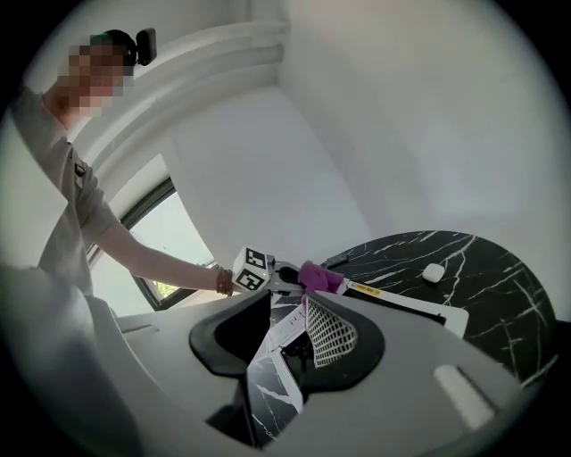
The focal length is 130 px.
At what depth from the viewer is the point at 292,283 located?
330mm

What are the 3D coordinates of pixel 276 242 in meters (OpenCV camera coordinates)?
(-0.063, 0.103, 0.843)

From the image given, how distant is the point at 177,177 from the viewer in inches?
26.79

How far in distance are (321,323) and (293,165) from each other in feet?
3.028

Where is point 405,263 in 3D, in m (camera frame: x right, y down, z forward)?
(0.366, 0.116, 0.326)

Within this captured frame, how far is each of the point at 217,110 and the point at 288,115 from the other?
0.528 metres

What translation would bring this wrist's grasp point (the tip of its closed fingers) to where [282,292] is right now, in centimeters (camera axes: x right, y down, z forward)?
(-0.2, 10.6, 19.7)

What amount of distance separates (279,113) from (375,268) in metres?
1.136

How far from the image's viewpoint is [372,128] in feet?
1.714

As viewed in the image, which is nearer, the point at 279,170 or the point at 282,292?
the point at 282,292

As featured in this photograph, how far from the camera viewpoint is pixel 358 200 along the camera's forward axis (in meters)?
0.955

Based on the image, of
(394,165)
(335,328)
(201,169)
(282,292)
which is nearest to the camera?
(335,328)

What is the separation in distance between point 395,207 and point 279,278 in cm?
80.0

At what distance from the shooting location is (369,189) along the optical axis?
797 mm

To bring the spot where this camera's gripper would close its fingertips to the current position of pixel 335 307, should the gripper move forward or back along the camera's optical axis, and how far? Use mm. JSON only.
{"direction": "back", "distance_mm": 32}

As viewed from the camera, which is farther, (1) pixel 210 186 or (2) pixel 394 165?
(1) pixel 210 186

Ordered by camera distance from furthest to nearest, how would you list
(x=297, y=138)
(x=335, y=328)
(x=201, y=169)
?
(x=297, y=138) > (x=201, y=169) > (x=335, y=328)

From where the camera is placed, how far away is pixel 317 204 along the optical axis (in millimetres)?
914

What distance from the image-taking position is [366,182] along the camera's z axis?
790 mm

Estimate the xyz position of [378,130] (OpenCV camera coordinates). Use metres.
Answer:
(0.455, -0.469, 0.503)

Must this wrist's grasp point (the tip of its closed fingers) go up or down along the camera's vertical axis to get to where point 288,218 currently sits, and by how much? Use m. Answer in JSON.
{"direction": "up", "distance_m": 0.104}

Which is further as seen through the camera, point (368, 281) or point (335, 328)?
point (368, 281)

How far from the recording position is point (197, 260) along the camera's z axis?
118.9 cm

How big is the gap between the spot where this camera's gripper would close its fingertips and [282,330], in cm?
26.3

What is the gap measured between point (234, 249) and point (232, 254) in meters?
0.035

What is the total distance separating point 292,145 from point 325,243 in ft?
2.385

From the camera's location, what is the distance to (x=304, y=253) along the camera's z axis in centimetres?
88.9
